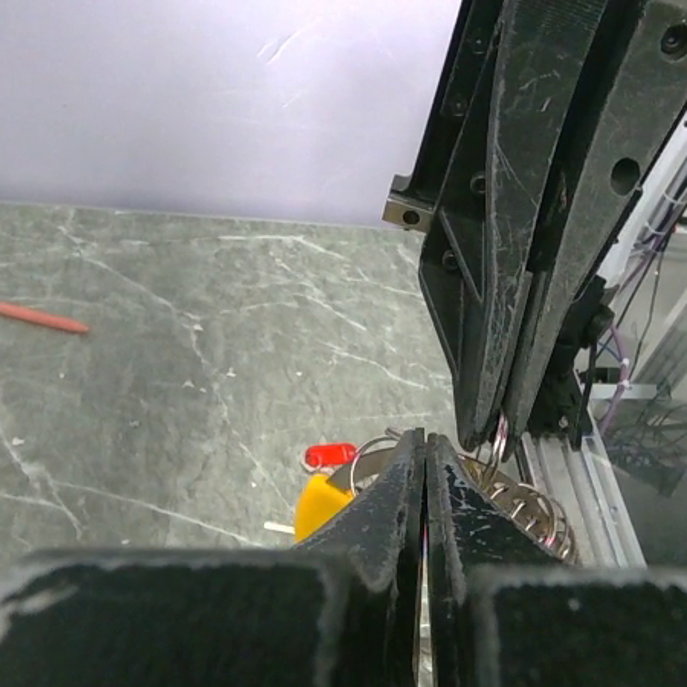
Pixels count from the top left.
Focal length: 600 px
Going 10 cm along the direction the fingers point: short of the red-tagged key still?
(a) Yes
(b) No
Answer: (a)
how far sideways is the red-tagged key from the tool tip
(a) right: 9.9 cm
(b) left: 9.9 cm
Answer: (b)
